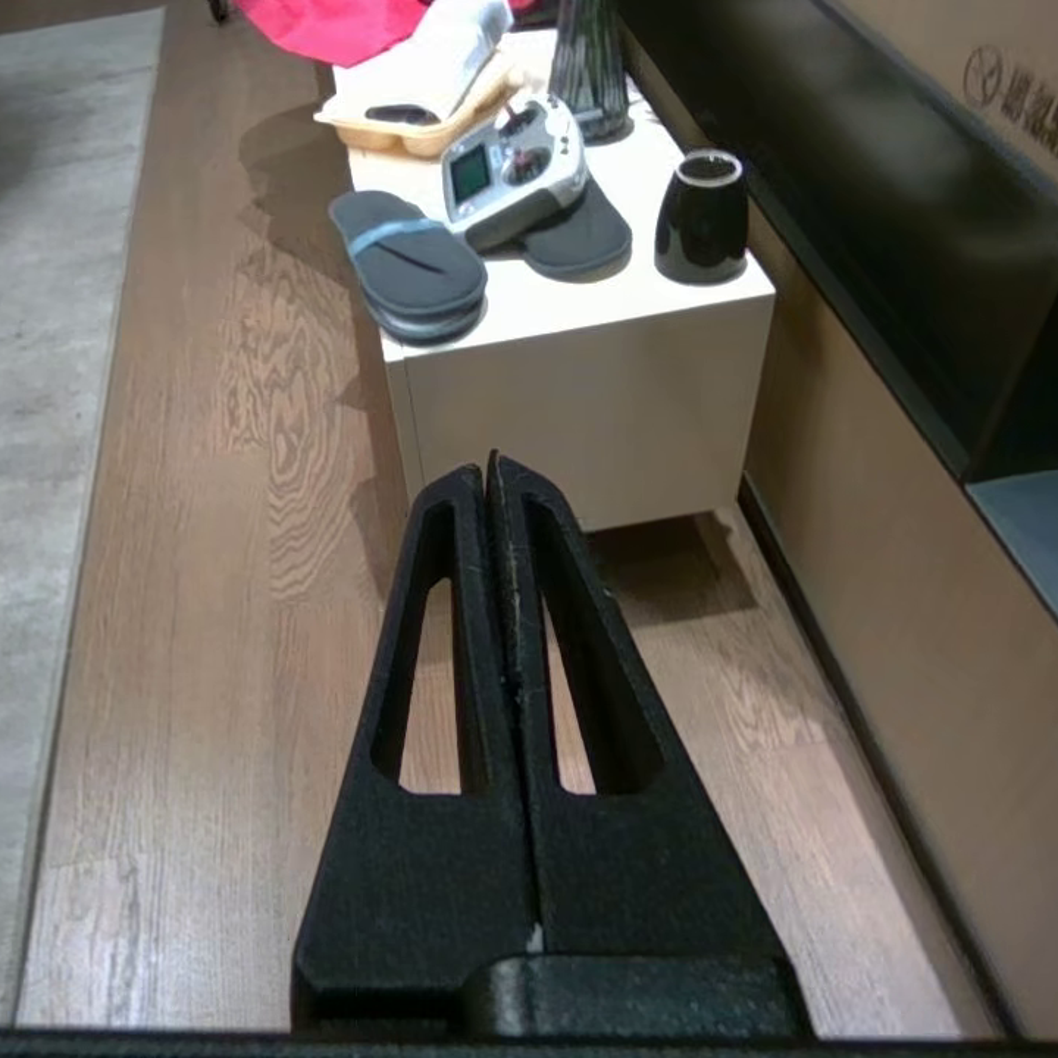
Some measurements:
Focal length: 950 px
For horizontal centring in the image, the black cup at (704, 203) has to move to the left.
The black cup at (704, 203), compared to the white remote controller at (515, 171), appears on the right side in the image.
